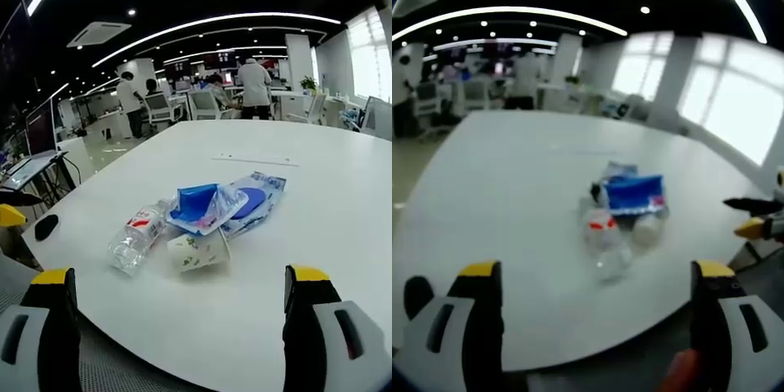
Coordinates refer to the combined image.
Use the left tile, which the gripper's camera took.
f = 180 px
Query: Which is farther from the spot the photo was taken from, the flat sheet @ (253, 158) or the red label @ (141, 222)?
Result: The flat sheet
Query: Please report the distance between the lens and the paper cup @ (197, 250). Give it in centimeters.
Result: 24.3 cm
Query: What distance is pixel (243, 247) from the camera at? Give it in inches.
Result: 11.6 in
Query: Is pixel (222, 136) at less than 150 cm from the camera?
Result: Yes
